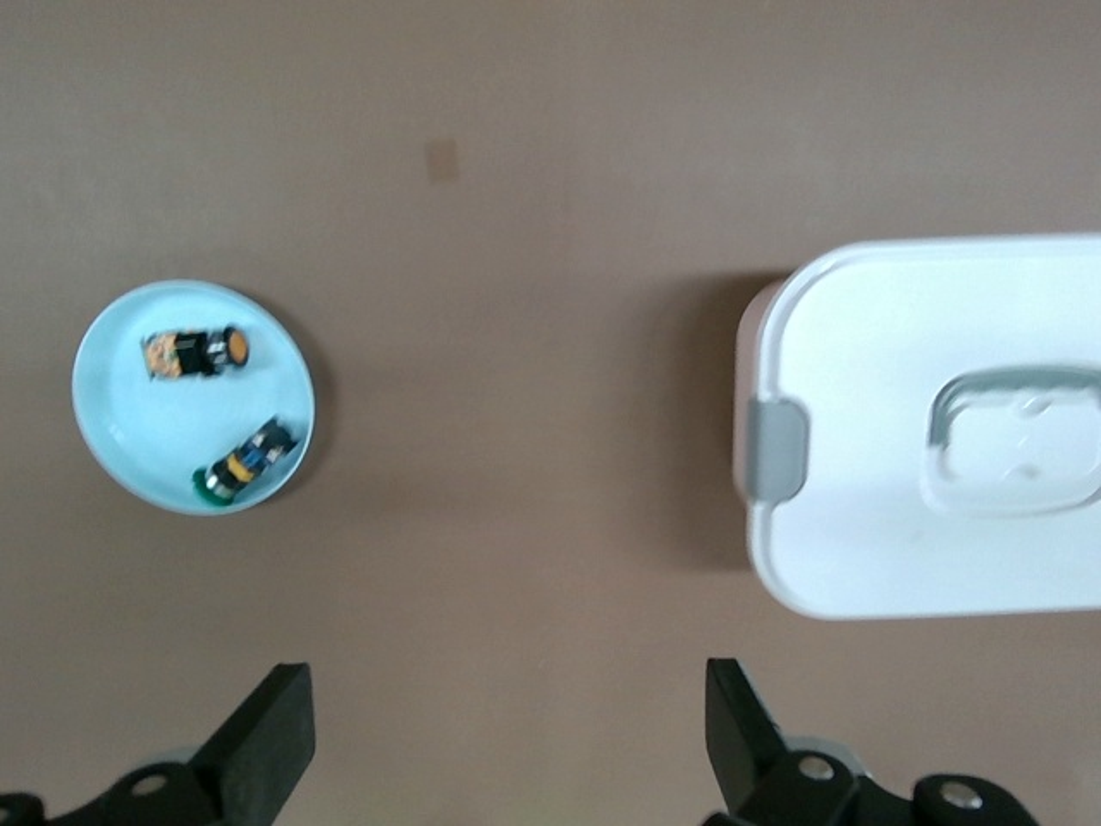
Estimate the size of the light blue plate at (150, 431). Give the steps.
Physical span ≈ 19.3 cm
Edges: (73, 397), (313, 397)
Apparent span = 313 - 73 = 240 px
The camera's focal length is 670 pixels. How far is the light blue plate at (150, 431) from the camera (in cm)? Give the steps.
Distance from the camera = focal length * physical span / apparent span = 670 * 19.3 / 240 = 53.9 cm
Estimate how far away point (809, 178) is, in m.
0.512
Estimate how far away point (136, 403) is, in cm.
53.9
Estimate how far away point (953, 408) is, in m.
0.400
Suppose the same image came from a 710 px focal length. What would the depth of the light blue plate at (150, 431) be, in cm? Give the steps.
Distance from the camera = focal length * physical span / apparent span = 710 * 19.3 / 240 = 57.1 cm
